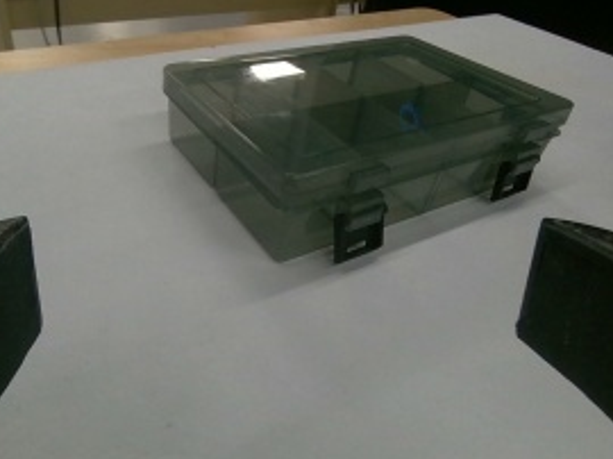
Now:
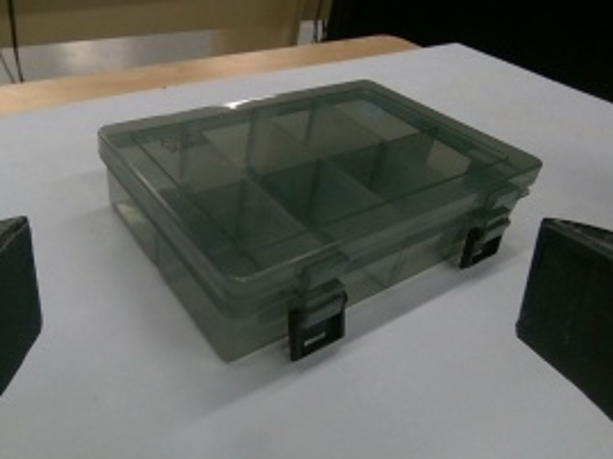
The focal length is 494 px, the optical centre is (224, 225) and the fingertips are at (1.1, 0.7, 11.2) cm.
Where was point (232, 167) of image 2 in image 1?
[284, 100]
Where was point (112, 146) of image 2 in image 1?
[178, 82]
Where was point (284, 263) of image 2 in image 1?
[333, 166]
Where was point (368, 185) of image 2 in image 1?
[408, 119]
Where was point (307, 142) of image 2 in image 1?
[351, 84]
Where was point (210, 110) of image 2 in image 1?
[263, 55]
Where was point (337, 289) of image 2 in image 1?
[377, 199]
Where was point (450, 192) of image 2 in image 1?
[483, 123]
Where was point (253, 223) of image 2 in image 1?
[304, 141]
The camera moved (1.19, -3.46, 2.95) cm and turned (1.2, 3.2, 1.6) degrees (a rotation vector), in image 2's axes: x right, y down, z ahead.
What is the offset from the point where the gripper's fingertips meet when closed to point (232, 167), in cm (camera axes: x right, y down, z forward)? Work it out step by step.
Same point in image 1: (284, 100)
Lens distortion: small
Without the rotation = (284, 100) rotated by (-1.2, -3.2, -1.6) degrees = (253, 110)
Disparity in y = 110 - 167 = -57 px
Pixels from centre = 110 - 225 = -115 px
Depth = (focal length · move down - pixels from centre · move ahead) / disparity = (494 · (-3.46) - (-115) · 2.95) / (-57) = (-1709.24 - (-339.25)) / (-57) = -1369.99 / (-57) = 24.0 cm
Right of the camera = (x - centre x) · depth / focal length = (232 - 224) · 24.0 / 494 = 0.4 cm
Down from the camera = (y - centre y) · depth / focal length = (167 - 225) · 24.0 / 494 = -2.8 cm
Offset = (right, down, depth) - fingertips = (0.4, -2.8, 24.0) - (1.1, 0.7, 11.2) = (-0.7, -3.5, 12.8) cm
If I closed now, would that point be between the fingertips? no
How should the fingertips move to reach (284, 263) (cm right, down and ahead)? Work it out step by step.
Same point in image 1: (333, 166)
Lens distortion: small
Without the rotation = (333, 166) rotated by (-1.2, -3.2, -1.6) degrees = (303, 174)
Disparity in y = 174 - 263 = -89 px
Pixels from centre = 174 - 225 = -51 px
Depth = (focal length · move down - pixels from centre · move ahead) / disparity = (494 · (-3.46) - (-51) · 2.95) / (-89) = (-1709.24 - (-150.45)) / (-89) = -1558.79 / (-89) = 17.5 cm
Right of the camera = (x - centre x) · depth / focal length = (284 - 224) · 17.5 / 494 = 2.1 cm
Down from the camera = (y - centre y) · depth / focal length = (263 - 225) · 17.5 / 494 = 1.3 cm
Offset = (right, down, depth) - fingertips = (2.1, 1.3, 17.5) - (1.1, 0.7, 11.2) = (1.0, 0.6, 6.3) cm
If I closed now, would that point be between the fingertips? no
